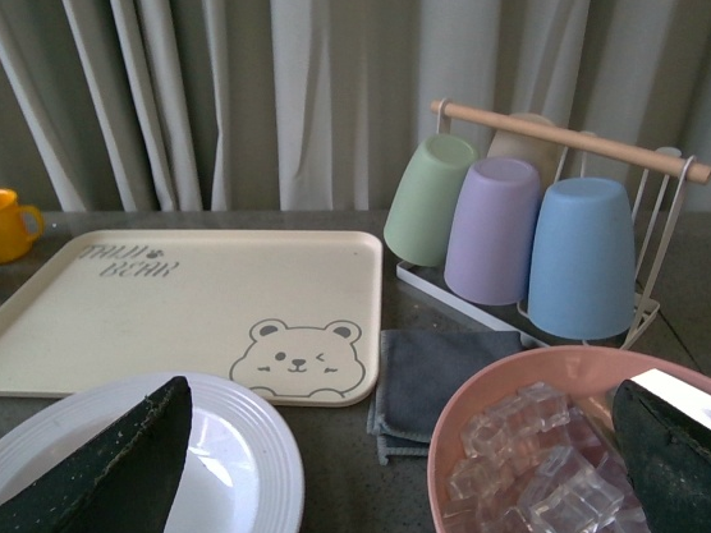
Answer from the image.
Give an estimate of the distance between the grey cloth near (444, 373) and point (490, 292). A rough figure will do. -> Around 8 cm, point to point.
Based on this photo, what's the distance between point (297, 284) and point (77, 341)? A rough figure will do. -> Estimated: 22 cm.
how far away is point (490, 292) from the camera in this shot
A rough figure will do. -> About 41 cm from the camera.
Estimate how far from the lens point (686, 64) is. A rough figure will do. -> It's roughly 59 cm from the lens.
How far is point (686, 64) located from point (498, 468)? A rough figure will do. -> Approximately 56 cm.
Any idea how far point (322, 32) is from point (233, 518)? A rough figure will do. -> Looks like 47 cm.
